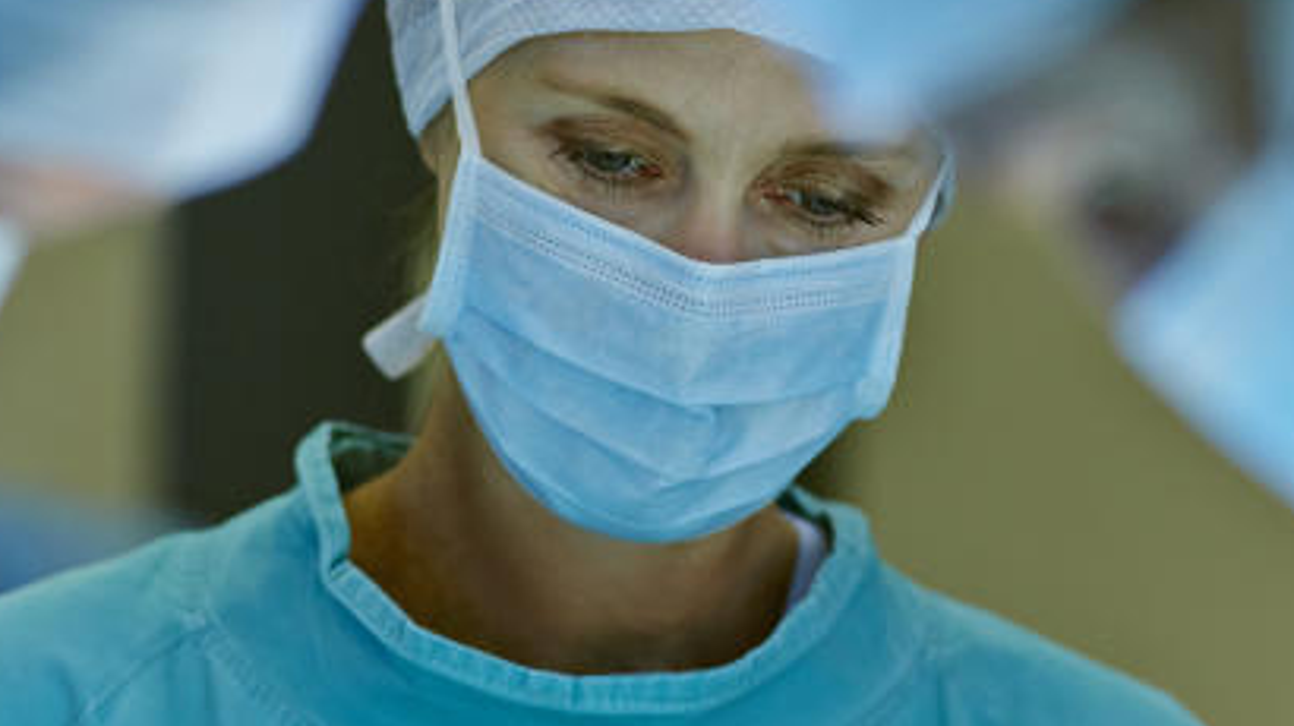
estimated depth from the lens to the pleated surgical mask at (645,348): 55in
